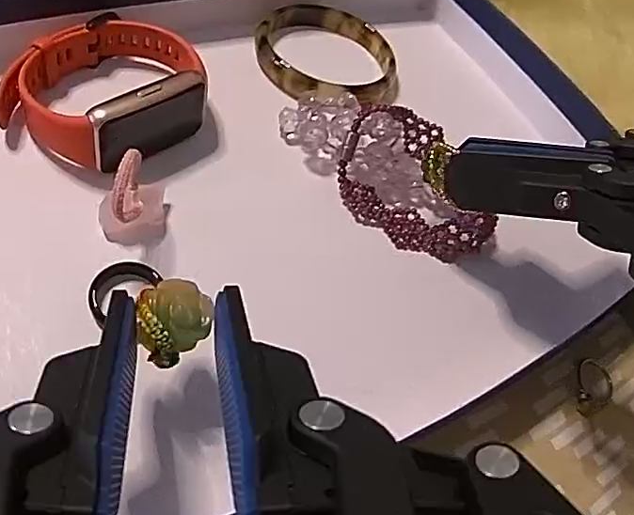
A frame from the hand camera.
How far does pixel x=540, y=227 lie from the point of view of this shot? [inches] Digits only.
8.8

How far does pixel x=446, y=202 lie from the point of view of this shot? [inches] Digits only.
8.0

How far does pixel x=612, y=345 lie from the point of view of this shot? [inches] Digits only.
7.9

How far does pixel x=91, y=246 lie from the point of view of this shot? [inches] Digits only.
6.4

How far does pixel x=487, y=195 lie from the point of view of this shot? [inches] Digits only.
6.8

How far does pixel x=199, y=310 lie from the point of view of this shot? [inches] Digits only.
5.0

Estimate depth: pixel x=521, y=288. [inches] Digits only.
8.0

